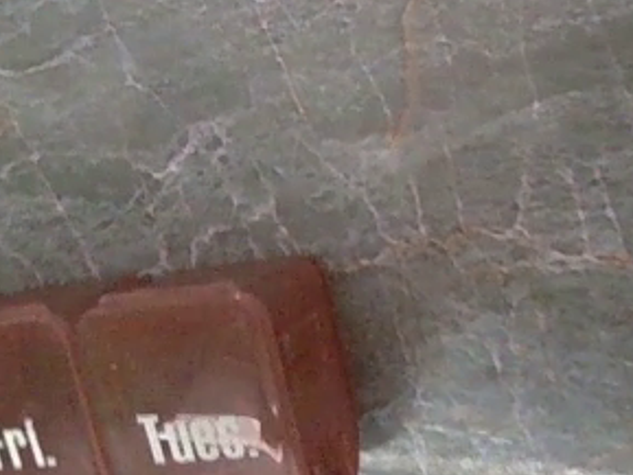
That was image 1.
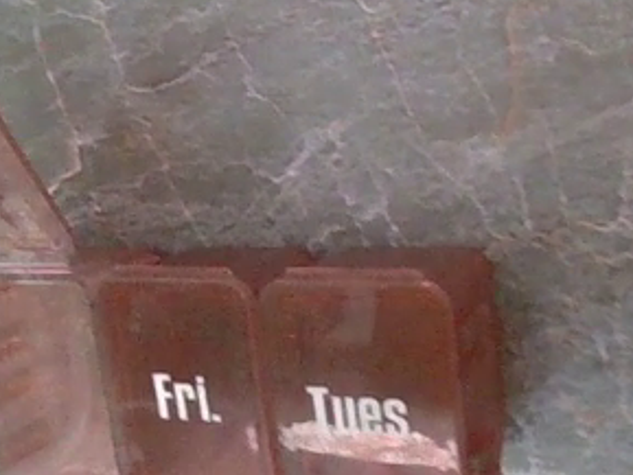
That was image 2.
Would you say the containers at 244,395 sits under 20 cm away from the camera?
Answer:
Yep
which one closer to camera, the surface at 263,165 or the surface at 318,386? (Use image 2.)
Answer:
The surface at 318,386
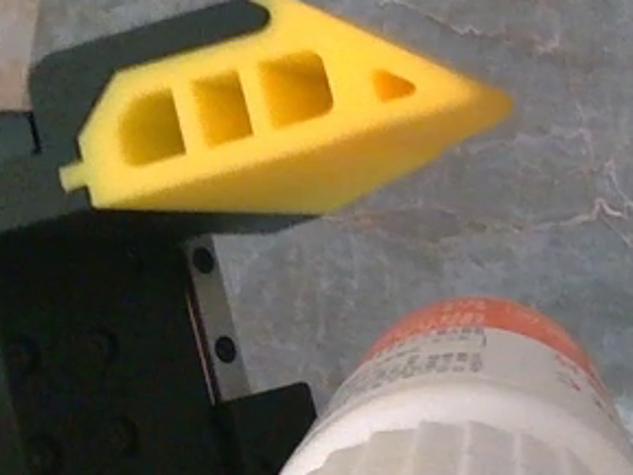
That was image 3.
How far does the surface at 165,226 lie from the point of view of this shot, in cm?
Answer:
~15.4 cm
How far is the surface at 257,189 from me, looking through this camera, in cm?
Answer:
~13.8 cm
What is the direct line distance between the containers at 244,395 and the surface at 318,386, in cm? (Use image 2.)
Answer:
~1.2 cm
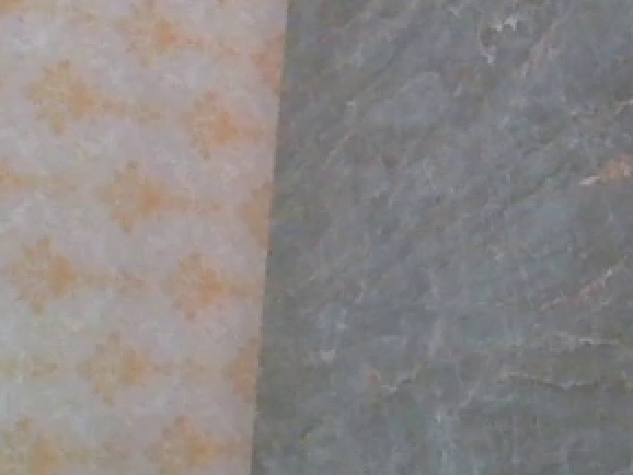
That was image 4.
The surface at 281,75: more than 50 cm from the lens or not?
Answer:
Yep
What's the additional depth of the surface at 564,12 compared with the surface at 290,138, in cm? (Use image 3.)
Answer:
~19.5 cm
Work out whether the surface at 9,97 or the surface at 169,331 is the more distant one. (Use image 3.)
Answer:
The surface at 9,97
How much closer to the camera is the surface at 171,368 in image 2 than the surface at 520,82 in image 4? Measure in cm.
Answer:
33.7 cm
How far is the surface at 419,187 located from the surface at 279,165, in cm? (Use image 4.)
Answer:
~21.2 cm
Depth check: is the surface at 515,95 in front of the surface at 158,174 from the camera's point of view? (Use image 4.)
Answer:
Yep
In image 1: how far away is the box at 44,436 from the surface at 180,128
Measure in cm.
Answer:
~4.7 cm
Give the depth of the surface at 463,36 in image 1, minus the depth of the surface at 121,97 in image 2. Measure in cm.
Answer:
-4.0 cm
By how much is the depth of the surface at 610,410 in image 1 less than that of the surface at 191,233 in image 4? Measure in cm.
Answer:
65.9 cm
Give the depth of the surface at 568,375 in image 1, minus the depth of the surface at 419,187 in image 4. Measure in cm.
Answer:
-42.7 cm
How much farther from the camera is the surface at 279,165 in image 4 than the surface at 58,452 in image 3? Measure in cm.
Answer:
58.1 cm
